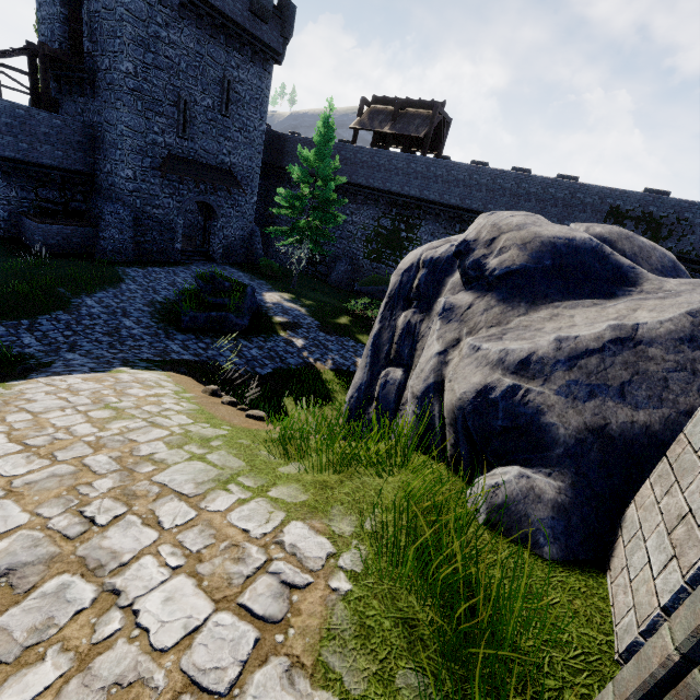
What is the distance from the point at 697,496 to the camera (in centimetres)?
172

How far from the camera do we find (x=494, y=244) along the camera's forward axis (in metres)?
4.15

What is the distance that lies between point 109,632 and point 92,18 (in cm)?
2754

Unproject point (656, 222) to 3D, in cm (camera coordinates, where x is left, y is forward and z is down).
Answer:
(-1597, 1822, -663)

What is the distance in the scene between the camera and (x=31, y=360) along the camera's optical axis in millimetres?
8680

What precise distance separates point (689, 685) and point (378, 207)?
1114 inches

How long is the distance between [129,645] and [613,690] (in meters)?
1.92

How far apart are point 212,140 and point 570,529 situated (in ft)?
89.3

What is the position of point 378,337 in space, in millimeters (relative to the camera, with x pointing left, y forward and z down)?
(-495, 5980, -215)

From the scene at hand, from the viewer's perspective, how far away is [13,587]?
5.76 ft

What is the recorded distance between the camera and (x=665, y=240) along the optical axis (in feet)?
59.6

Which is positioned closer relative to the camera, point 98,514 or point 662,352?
point 98,514

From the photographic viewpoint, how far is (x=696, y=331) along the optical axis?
118 inches

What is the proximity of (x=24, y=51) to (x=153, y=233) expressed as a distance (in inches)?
379

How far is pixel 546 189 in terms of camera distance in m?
20.5

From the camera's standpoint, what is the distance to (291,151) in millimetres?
29297

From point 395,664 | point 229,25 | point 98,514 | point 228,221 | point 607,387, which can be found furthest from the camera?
point 228,221

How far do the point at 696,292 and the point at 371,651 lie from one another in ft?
13.9

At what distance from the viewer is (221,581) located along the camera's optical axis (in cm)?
183

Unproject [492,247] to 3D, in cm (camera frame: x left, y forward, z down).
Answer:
(-169, 414, -121)

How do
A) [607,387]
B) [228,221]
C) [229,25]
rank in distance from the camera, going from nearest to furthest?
1. [607,387]
2. [229,25]
3. [228,221]

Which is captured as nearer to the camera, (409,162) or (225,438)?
(225,438)

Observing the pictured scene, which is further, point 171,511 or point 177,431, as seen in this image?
point 177,431
